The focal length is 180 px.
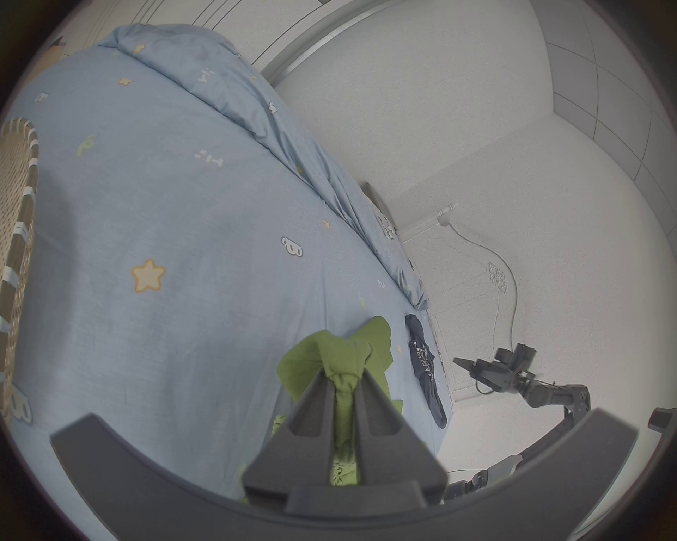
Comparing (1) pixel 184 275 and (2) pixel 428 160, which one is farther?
(2) pixel 428 160

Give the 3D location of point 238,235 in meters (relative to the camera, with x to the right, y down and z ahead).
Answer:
(-0.147, -0.053, 0.245)

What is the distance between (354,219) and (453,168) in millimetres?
1642

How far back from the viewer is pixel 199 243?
18.9 centimetres

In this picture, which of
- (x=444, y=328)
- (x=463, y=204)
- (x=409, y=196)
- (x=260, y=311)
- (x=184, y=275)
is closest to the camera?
(x=184, y=275)

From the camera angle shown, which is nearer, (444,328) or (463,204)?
(444,328)

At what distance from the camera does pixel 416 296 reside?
0.872 m

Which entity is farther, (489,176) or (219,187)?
(489,176)

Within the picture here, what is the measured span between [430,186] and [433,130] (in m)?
0.543

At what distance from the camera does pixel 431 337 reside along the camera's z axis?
101.9 centimetres

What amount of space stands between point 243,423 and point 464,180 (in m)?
2.045

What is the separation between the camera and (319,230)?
456 mm

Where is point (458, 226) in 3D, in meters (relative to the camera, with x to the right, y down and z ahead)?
(0.964, -0.361, 1.281)

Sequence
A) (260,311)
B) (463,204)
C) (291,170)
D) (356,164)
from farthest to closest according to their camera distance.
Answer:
(356,164), (463,204), (291,170), (260,311)

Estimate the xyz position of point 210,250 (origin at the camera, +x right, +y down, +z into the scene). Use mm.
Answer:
(-160, -26, 199)

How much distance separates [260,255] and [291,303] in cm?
8.7

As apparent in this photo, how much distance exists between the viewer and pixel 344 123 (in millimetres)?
1193

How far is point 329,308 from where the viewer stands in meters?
0.349

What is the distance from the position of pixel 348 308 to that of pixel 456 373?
1.082 meters

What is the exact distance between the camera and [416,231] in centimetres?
149.9

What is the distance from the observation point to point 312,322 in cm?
29.3

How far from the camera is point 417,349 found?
0.616 meters

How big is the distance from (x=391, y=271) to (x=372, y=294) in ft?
0.890
